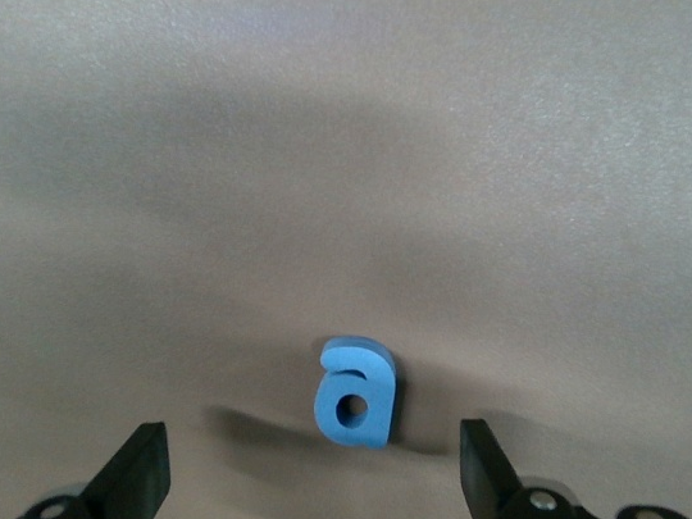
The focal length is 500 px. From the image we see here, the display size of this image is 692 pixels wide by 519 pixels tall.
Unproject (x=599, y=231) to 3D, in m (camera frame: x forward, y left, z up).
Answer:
(0.137, -0.070, 0.008)

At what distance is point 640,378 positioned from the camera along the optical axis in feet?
0.476

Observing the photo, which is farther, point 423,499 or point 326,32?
point 423,499

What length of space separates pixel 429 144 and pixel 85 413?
0.143 metres

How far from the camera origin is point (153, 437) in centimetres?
13.9

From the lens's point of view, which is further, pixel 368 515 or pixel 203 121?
pixel 368 515

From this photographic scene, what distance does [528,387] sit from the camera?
0.490 feet

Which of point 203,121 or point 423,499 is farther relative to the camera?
point 423,499

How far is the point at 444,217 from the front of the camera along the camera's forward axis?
14.0cm

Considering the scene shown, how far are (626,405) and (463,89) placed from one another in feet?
0.343

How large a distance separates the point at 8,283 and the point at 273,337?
0.089 metres

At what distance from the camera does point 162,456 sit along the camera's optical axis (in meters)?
0.146

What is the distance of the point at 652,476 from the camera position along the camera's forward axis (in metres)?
0.151

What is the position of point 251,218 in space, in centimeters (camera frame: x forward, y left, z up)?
(14.6, 2.8, 1.2)

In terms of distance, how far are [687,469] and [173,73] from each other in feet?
0.630

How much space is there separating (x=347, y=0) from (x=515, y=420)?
131mm

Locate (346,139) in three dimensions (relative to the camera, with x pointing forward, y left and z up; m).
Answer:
(0.138, 0.000, 0.034)

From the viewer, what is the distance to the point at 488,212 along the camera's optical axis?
13.9 cm

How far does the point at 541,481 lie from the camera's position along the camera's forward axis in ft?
0.511

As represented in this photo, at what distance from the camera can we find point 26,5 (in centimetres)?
14.0

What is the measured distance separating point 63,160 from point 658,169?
0.559 ft
